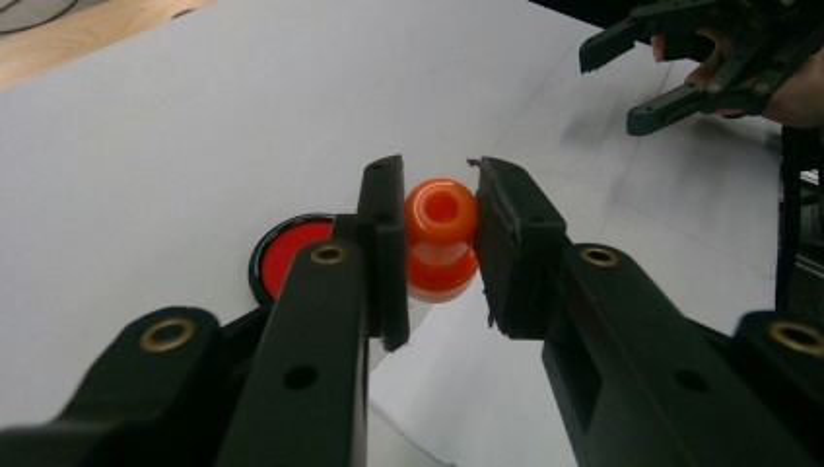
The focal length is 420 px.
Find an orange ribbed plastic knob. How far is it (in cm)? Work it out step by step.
Pixel: (442, 211)
Edge pixels: (439, 179), (445, 300)
Apparent span = √((445 - 439)² + (300 - 179)²) = 121 px
Physical span ≈ 3.4 cm
Distance from the camera = focal length × physical span / apparent span = 420 × 3.4 / 121 = 11.8 cm
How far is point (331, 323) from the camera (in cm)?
6.2
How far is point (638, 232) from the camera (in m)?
0.28
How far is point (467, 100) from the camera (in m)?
0.34
